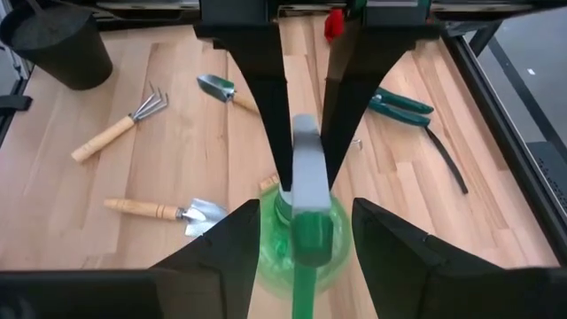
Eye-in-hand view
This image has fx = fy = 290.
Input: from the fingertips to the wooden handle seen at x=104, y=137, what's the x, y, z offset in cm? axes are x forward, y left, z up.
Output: (29.7, 26.0, 5.2)
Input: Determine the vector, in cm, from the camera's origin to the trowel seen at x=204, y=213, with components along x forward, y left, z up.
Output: (35.4, 9.4, -6.5)
